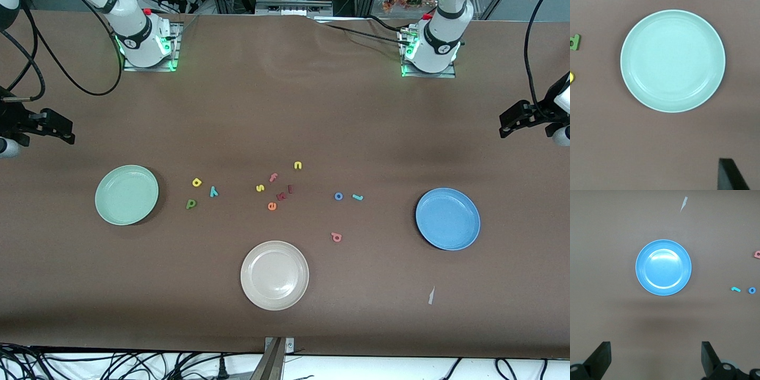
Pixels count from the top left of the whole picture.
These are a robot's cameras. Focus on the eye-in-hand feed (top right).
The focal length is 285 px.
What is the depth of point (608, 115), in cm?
58.8
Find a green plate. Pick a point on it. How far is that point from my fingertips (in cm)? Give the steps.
Where the fingertips would meet: at (637, 164), depth ≈ 16.4 cm
Green plate: at (673, 61), depth ≈ 56.0 cm
Forward = object depth − fingertip depth = 56.0 − 16.4 = 39.6 cm
Right of the fingertips ≈ 4.4 cm
Down from the fingertips ≈ -6.0 cm
Straight-line distance = √(forward² + right² + down²) = √(39.6² + 4.4² + (-6.0)²) = 40.3 cm
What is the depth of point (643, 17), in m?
0.552
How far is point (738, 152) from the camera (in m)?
0.592
